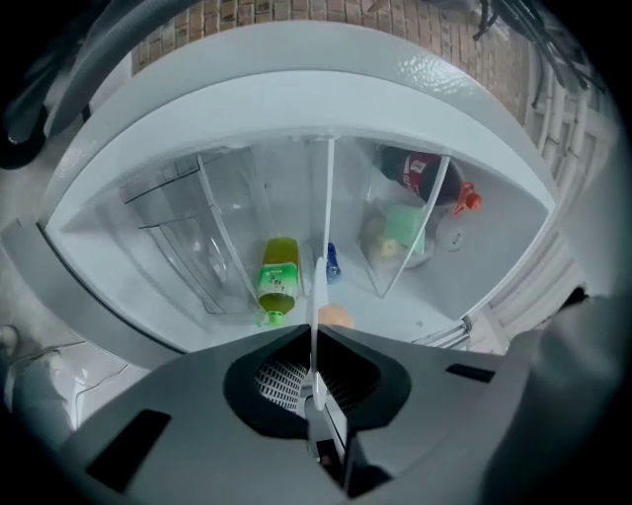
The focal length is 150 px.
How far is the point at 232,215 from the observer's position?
0.473m

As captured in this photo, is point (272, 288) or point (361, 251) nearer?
point (272, 288)

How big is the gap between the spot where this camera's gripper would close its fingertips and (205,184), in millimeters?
220

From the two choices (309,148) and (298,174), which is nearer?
(309,148)

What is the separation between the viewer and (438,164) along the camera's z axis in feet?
0.645

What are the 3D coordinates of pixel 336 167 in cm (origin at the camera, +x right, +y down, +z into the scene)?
(7.0, -26.4, 42.1)

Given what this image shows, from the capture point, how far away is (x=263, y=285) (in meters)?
0.351

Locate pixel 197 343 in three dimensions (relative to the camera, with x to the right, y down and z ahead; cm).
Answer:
(-28.0, 22.0, 27.0)

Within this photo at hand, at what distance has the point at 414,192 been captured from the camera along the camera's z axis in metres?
0.287

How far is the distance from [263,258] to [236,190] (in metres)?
0.235

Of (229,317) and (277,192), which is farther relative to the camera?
(277,192)

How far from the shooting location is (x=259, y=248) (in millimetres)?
529

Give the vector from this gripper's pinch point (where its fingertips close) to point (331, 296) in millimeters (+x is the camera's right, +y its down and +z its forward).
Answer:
(46, 82, 334)

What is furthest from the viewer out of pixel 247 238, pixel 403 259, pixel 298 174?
pixel 247 238

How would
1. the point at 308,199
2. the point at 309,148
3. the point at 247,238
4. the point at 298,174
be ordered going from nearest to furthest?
the point at 309,148, the point at 298,174, the point at 308,199, the point at 247,238

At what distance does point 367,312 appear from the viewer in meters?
0.403

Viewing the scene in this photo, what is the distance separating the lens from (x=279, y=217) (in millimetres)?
517

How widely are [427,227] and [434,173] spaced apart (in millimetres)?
294

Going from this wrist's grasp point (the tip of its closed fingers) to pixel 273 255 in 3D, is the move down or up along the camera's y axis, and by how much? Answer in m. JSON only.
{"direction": "up", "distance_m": 0.043}

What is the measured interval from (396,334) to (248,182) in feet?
2.030

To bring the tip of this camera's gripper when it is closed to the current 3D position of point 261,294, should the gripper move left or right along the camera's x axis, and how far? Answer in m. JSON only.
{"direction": "left", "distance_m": 0.132}

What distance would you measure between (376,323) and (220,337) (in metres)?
0.442

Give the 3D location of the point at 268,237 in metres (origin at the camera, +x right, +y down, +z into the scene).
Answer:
(-0.175, -0.059, 0.560)

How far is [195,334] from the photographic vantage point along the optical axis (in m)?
0.272

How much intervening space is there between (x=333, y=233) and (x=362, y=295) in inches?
10.54

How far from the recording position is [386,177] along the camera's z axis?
40.5 cm

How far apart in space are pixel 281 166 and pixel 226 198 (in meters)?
0.208
